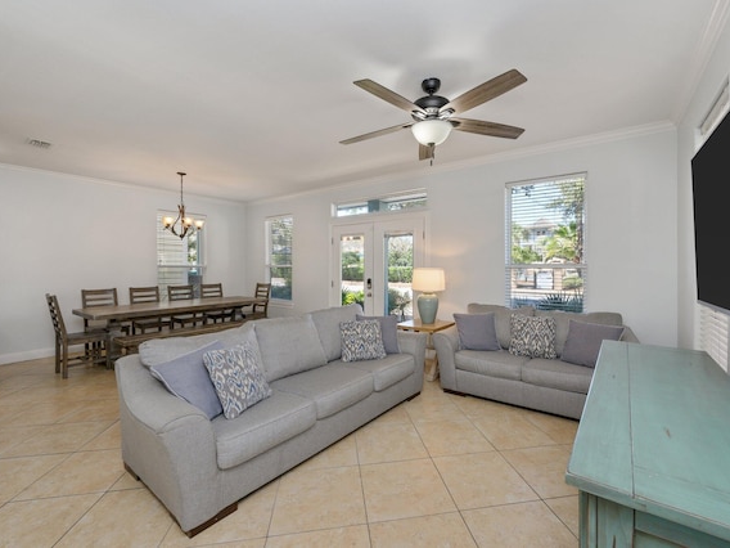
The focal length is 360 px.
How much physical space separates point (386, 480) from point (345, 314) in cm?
167

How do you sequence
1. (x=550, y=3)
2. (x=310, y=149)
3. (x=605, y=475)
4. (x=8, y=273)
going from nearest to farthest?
(x=605, y=475) < (x=550, y=3) < (x=310, y=149) < (x=8, y=273)

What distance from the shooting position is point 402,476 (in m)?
2.25

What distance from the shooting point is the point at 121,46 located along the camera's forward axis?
7.51 ft

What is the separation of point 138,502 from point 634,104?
4578 millimetres

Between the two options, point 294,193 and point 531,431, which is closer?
point 531,431

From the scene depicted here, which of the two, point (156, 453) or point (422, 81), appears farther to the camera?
point (422, 81)

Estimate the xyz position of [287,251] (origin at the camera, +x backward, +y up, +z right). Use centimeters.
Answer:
(-692, 43, -147)

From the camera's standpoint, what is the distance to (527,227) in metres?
4.13

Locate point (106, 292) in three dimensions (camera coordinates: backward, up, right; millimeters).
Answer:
(-5360, -268, -3731)

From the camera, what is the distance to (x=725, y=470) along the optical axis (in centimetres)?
83

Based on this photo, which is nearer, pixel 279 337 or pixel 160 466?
pixel 160 466

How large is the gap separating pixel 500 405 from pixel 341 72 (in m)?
3.12

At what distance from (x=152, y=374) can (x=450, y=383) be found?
260 cm

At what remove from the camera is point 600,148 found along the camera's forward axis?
11.9ft

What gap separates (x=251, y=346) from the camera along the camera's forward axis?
2660 mm

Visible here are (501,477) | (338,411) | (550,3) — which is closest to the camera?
(550,3)

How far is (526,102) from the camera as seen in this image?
291 cm

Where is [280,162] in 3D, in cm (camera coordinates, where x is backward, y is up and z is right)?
(-467, 144, -107)

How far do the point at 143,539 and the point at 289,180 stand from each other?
4713 millimetres

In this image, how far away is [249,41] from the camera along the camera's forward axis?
7.24 ft

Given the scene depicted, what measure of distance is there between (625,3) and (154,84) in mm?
3061

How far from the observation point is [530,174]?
406 cm
